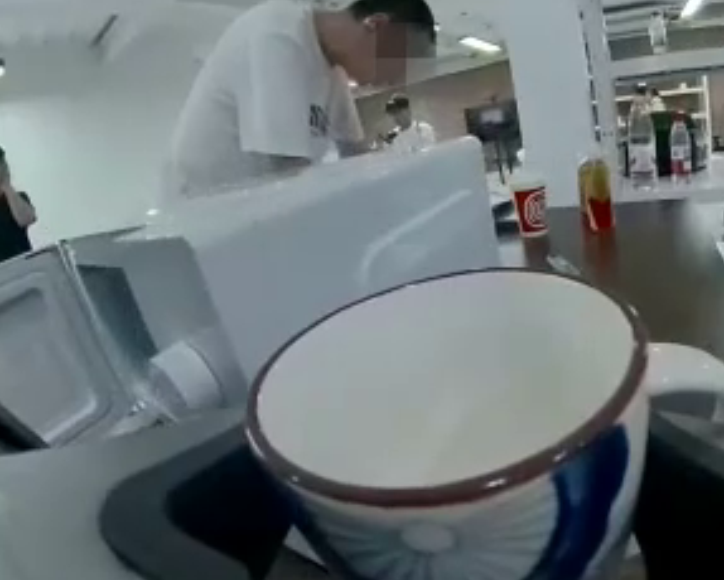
For the spot at pixel (384,223) versus the spot at pixel (160,147), the deeper object is the spot at pixel (160,147).
Relative to the camera, the spot at pixel (321,66) sits at a depth of seven hundred forty-six millimetres.
Looking through the camera, the spot at pixel (551,266) is about five hundred seventy-five millimetres away.
From the viewpoint, the spot at pixel (631,139) is farther than the spot at pixel (677,64) by approximately two hundred one millimetres.
The spot at pixel (387,34) has a depth from the camera of six hundred ninety-eight millimetres.
A string stretched from the spot at pixel (321,66) to the spot at pixel (160,147) would measure three thousand three hundred forty-four millimetres.
